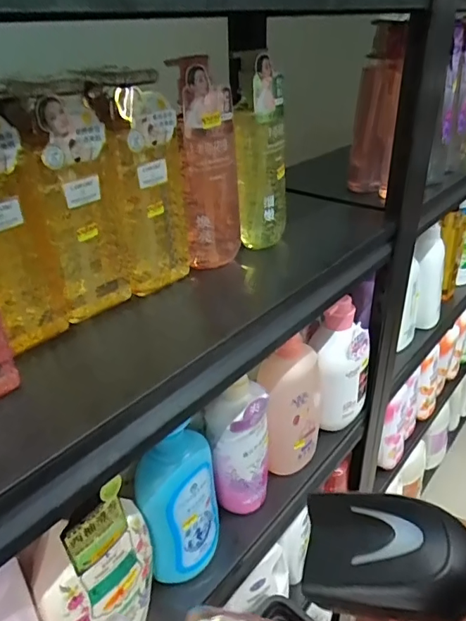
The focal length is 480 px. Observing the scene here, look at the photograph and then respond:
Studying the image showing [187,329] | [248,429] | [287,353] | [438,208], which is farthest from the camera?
[438,208]

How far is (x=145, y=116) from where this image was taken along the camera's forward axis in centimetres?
44.8

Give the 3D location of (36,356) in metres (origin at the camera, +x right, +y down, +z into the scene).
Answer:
(-0.179, 0.042, 0.442)

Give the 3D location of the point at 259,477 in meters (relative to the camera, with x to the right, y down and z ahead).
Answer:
(0.035, 0.220, 0.641)

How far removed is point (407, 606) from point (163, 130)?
42.2 centimetres

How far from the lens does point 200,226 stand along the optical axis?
1.750 feet

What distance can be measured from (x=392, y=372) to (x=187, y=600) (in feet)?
1.979

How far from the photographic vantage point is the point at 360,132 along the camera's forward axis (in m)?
0.802

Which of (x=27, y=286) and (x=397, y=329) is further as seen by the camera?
(x=397, y=329)

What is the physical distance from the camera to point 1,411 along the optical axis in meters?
0.381

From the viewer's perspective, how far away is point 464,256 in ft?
3.807

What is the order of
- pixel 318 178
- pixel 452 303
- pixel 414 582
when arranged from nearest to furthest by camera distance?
pixel 414 582 → pixel 318 178 → pixel 452 303

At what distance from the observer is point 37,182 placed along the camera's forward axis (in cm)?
40.4

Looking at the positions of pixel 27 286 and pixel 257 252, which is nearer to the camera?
pixel 27 286

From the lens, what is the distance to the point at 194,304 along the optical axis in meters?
0.514

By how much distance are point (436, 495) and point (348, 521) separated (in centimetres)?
152.5

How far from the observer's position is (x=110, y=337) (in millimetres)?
471

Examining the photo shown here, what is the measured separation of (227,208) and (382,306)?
14.00 inches

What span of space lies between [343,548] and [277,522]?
44.4 cm

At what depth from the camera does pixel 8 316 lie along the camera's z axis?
42.9 centimetres

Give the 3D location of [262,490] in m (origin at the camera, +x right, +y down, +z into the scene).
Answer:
(0.041, 0.245, 0.661)

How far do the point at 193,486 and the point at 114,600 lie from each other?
134 mm

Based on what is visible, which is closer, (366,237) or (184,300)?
(184,300)
